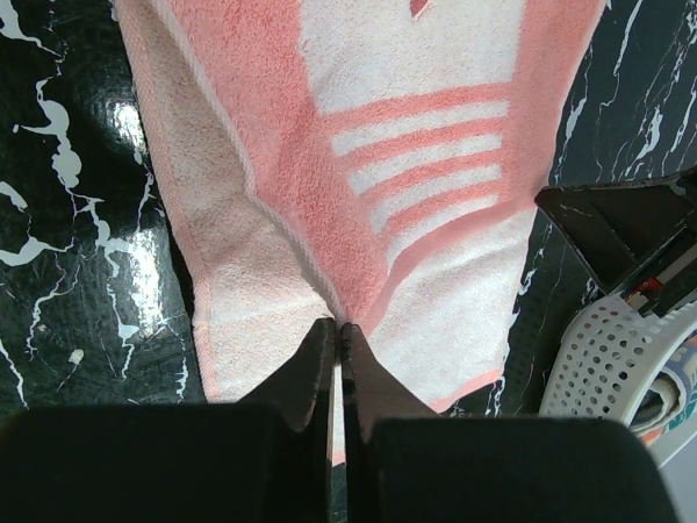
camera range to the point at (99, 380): 19cm.
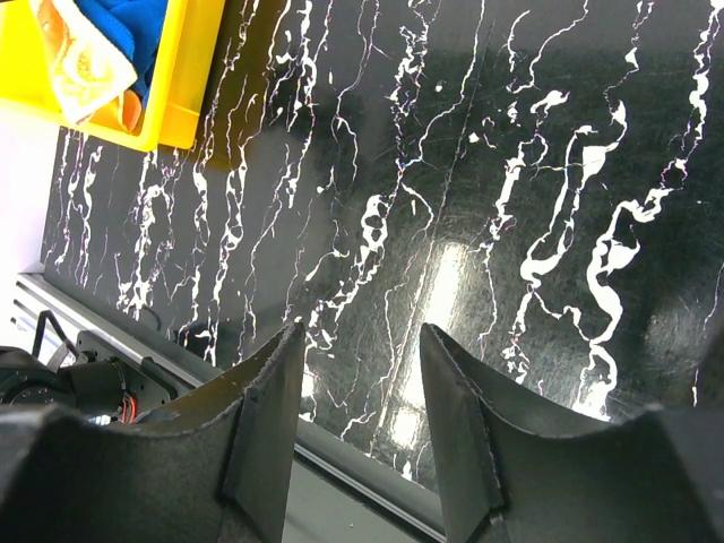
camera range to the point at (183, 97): 43cm.
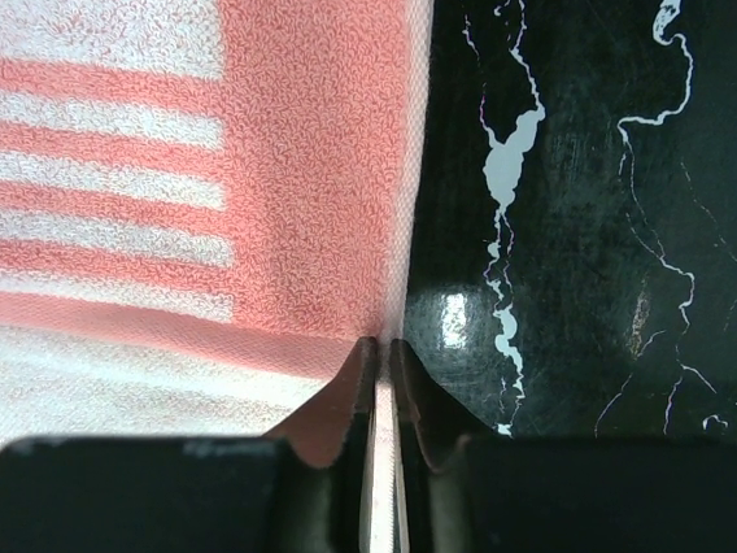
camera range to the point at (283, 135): 14cm.
